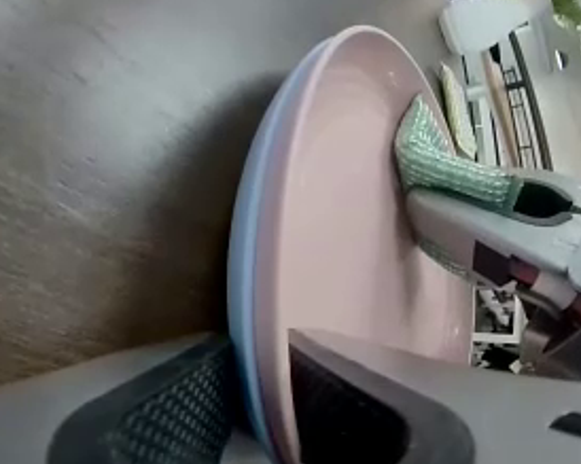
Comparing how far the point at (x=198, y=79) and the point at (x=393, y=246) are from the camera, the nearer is the point at (x=198, y=79).
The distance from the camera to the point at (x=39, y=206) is 7.2 centimeters.
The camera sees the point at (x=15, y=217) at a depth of 6.7 centimeters.
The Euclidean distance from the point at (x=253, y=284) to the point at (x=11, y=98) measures 9.0 centimeters.
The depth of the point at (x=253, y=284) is 10.0 centimeters.
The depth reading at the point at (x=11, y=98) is 6.4 centimeters.
